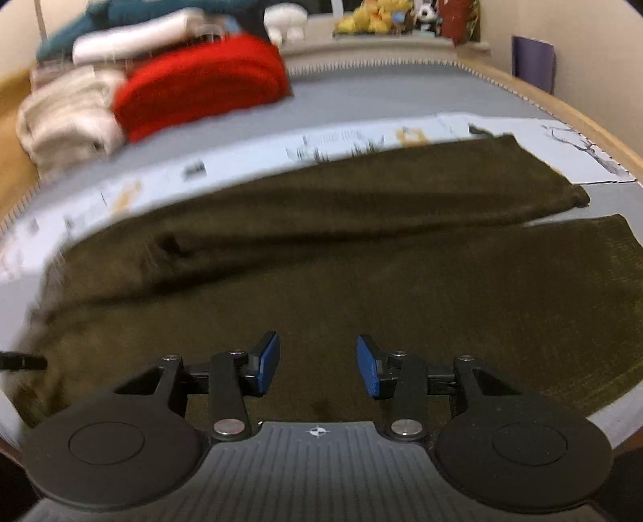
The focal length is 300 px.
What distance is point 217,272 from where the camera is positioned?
0.320 m

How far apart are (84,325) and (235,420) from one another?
375mm

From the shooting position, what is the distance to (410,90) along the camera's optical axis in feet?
2.564

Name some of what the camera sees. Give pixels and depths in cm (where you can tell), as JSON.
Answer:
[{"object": "pants", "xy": [322, 261], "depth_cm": 31.8}, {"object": "red folded blanket", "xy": [200, 89], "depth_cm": 74.3}, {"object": "white printed band", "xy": [361, 135]}]

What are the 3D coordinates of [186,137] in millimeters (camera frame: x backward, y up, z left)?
(-766, 392, 386)

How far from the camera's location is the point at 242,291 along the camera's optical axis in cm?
30.9

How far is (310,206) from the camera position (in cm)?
38.9

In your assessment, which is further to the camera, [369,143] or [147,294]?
[369,143]

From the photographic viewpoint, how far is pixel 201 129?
787mm

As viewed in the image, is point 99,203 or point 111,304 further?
point 99,203

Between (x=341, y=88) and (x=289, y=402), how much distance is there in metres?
0.952

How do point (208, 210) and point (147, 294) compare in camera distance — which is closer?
point (147, 294)

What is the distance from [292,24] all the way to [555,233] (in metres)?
1.389

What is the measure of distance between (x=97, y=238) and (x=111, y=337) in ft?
0.782

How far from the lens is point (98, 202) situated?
0.587 metres

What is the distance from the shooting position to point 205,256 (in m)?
0.322

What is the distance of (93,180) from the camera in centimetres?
71.8

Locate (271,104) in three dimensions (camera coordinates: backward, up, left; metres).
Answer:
(-0.841, 0.524, 0.147)
